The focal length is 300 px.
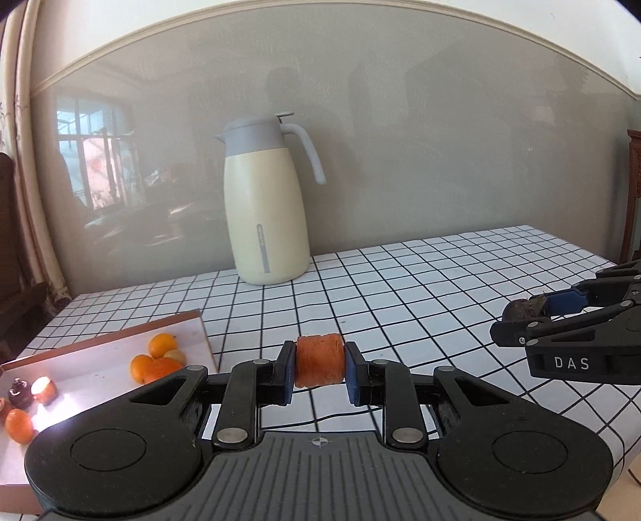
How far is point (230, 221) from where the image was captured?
0.466 meters

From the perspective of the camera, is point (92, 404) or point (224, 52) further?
point (224, 52)

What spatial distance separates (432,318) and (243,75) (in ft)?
1.786

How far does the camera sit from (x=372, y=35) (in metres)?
0.469

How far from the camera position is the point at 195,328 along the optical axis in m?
0.340

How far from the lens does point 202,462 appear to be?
5.1 centimetres

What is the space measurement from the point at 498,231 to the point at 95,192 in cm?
93.6

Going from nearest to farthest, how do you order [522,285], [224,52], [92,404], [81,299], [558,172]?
[92,404] → [522,285] → [224,52] → [81,299] → [558,172]

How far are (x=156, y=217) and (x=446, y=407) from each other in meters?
0.632

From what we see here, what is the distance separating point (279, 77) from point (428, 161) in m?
0.358

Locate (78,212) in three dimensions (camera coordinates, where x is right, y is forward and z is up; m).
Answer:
(-0.559, 0.514, 0.149)

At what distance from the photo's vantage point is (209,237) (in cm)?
58.5

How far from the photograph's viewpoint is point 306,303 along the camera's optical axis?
1.384ft

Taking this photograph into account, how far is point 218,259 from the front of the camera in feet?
1.977

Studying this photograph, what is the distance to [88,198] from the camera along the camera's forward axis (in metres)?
0.509

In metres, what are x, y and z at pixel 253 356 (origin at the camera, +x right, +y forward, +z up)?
(-0.075, 0.323, -0.088)

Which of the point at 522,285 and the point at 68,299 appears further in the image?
the point at 68,299

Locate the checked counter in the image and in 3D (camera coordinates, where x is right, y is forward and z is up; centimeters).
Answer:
[441,289], at (17.7, 41.6, -1.8)
